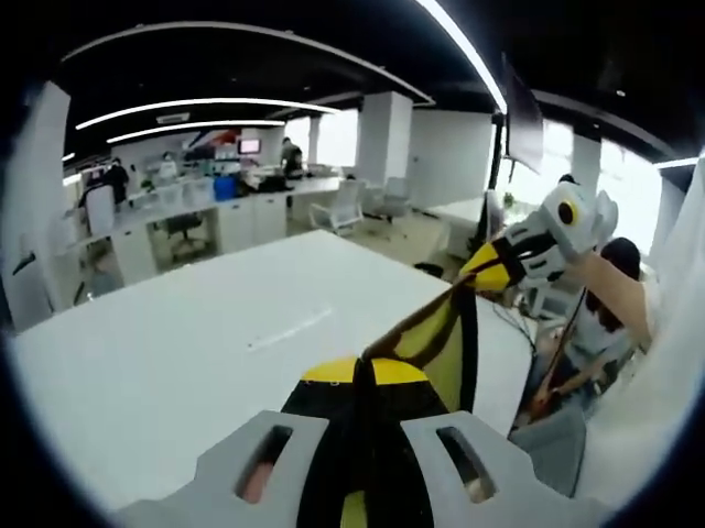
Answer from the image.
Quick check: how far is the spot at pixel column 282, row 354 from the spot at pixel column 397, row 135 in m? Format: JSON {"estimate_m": 4.45}
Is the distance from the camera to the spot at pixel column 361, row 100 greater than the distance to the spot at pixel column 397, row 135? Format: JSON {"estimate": true}
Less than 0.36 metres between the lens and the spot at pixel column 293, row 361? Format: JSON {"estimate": false}
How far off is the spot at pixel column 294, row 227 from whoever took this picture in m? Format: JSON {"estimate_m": 3.53}
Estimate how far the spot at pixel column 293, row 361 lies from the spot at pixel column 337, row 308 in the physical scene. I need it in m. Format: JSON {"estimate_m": 0.24}
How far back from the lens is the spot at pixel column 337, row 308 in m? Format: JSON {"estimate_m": 0.70}
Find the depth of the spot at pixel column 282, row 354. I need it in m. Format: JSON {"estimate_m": 0.50}
